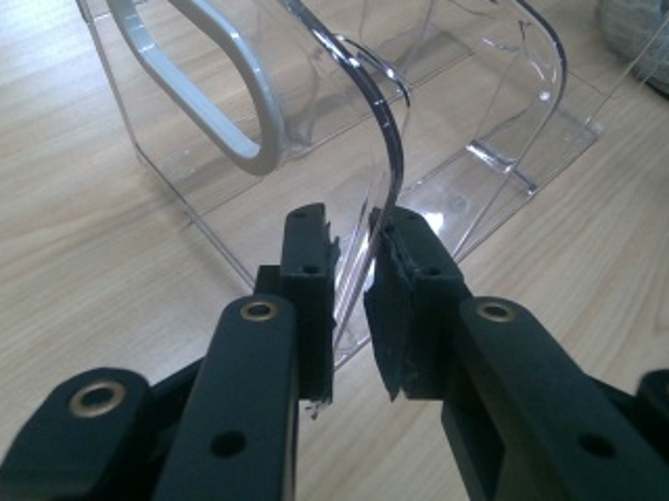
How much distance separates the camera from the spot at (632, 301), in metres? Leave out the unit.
0.230
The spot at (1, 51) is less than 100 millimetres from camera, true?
Nope
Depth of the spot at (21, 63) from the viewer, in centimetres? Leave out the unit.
26.2
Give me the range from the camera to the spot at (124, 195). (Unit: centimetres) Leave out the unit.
22.5
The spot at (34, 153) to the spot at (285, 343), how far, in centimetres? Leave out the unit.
22.9
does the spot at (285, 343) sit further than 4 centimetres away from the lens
Yep
